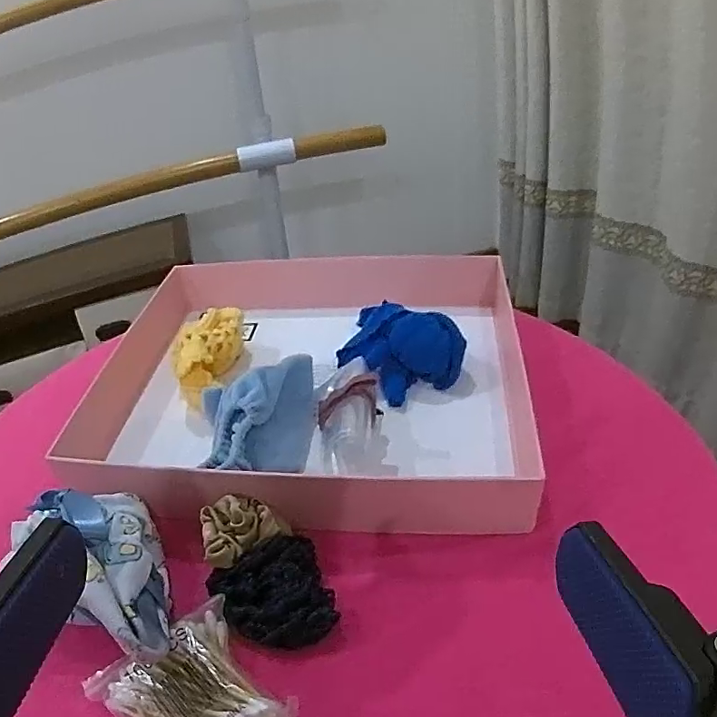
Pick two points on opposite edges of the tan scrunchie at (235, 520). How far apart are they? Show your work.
True size ≈ 4.0 cm
Edges: (203, 544), (269, 508)
Size in the image = √((269 − 203)² + (544 − 508)²) = 75 px
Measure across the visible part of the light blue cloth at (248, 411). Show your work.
True size ≈ 7.3 cm
Edges: (203, 410), (314, 413)
Size in the image = √((314 − 203)² + (413 − 410)²) = 111 px
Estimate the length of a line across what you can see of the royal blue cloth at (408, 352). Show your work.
True size ≈ 8.5 cm
Edges: (359, 314), (451, 386)
Size in the image = √((451 − 359)² + (386 − 314)²) = 117 px
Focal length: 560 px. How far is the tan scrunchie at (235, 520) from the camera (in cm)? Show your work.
Depth = focal length × true size ÷ size in the image = 560 × 4.0 ÷ 75 = 29.9 cm
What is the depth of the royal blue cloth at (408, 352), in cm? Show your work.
Depth = focal length × true size ÷ size in the image = 560 × 8.5 ÷ 117 = 40.7 cm
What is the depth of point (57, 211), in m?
1.15
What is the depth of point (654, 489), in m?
0.29
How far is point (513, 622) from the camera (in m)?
0.25
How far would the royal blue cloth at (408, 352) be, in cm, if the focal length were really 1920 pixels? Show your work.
Depth = focal length × true size ÷ size in the image = 1920 × 8.5 ÷ 117 = 139.5 cm
